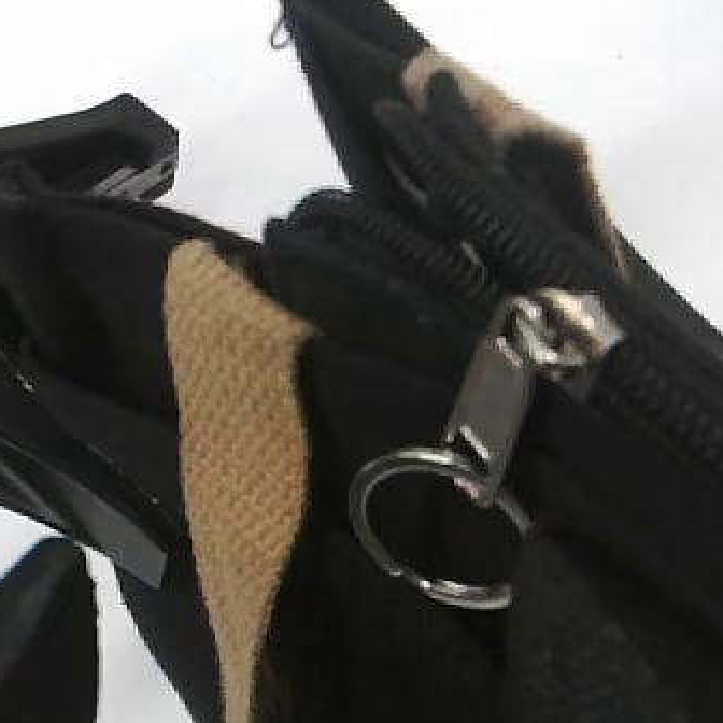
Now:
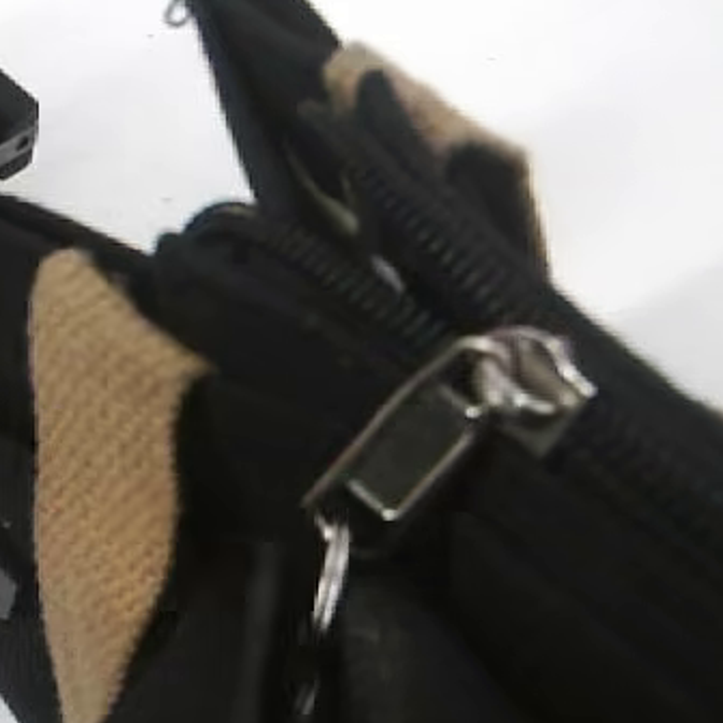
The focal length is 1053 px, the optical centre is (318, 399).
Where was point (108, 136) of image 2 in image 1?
[251, 158]
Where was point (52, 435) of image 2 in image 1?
[192, 403]
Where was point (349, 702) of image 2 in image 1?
on the gripper
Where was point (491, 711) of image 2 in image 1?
on the gripper
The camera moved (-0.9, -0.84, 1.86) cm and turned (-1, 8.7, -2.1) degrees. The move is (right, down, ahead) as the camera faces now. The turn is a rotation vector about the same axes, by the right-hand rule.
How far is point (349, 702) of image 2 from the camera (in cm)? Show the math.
Same point in image 1: it moves with the camera, so can't triangulate
Depth by eye ≈ 8.8 cm
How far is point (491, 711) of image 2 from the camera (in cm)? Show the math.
Same point in image 1: it moves with the camera, so can't triangulate
Depth by eye ≈ 8.2 cm
